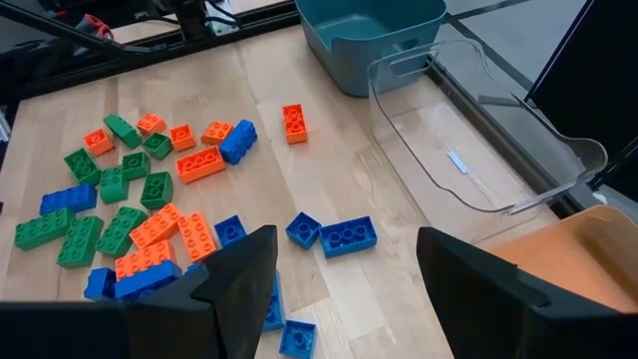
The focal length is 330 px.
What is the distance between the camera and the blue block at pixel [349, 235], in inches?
Measured from the camera, the blue block at pixel [349, 235] is 16 inches away.
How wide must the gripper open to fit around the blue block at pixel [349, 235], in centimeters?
A gripper closing on the blue block at pixel [349, 235] needs an opening of about 4 centimeters.
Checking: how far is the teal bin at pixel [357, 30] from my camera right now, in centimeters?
The camera sees the teal bin at pixel [357, 30] at a depth of 66 centimeters.
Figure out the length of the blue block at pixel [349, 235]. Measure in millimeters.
The estimated length of the blue block at pixel [349, 235] is 64 millimeters.
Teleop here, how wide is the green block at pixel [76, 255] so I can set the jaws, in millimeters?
The estimated width of the green block at pixel [76, 255] is 37 millimeters.
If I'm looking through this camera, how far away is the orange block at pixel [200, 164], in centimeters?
From the lens, the orange block at pixel [200, 164] is about 46 centimeters away.
